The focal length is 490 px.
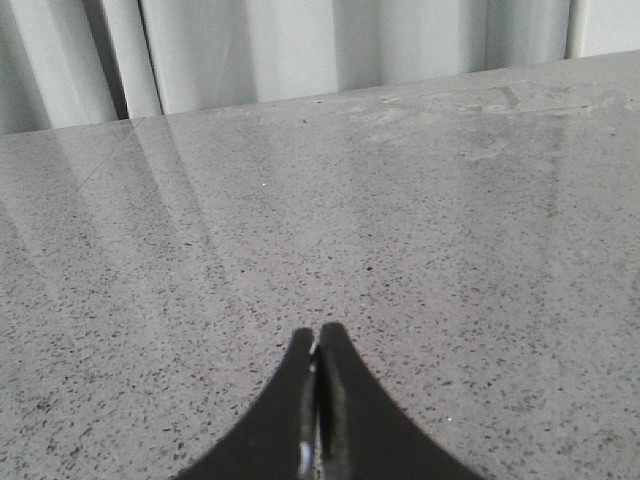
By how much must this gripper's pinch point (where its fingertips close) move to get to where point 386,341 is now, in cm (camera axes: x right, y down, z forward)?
(2.9, 2.0, 10.8)

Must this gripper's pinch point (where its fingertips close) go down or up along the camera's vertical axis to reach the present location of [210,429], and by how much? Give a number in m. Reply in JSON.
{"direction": "down", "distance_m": 0.047}

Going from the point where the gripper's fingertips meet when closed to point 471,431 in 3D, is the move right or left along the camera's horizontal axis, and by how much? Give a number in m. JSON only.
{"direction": "right", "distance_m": 0.053}

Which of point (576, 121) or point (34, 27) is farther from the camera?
point (34, 27)

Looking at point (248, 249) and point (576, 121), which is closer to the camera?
point (248, 249)

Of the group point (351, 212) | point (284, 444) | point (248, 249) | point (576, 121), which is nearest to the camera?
point (284, 444)

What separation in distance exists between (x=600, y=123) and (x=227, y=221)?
12.89 inches

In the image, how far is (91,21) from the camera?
60.2cm

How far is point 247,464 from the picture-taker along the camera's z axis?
0.06 m

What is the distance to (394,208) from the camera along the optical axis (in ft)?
1.11

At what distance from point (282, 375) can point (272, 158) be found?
37.9cm

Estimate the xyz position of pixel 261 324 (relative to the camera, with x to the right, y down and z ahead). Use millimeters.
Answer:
(-27, 48, 246)

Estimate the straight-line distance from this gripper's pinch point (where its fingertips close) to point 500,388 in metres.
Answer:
0.11

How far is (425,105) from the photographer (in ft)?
1.77

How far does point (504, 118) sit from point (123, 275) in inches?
14.30

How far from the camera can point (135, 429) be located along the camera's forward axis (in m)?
0.20

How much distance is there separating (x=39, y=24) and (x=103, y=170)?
24.2 centimetres

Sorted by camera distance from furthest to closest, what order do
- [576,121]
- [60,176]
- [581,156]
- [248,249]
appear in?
1. [60,176]
2. [576,121]
3. [581,156]
4. [248,249]

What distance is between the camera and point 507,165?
375 millimetres

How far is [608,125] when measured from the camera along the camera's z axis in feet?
1.38

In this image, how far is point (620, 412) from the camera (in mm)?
179

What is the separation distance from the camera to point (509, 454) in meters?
0.17

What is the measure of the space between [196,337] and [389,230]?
13.6 centimetres

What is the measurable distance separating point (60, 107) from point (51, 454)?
55.6 cm

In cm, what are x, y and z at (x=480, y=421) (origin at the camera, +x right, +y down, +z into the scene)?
(6.0, 7.1, 18.3)

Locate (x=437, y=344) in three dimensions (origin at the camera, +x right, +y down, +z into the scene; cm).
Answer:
(5.4, 5.1, 21.9)

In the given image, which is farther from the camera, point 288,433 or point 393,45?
point 393,45
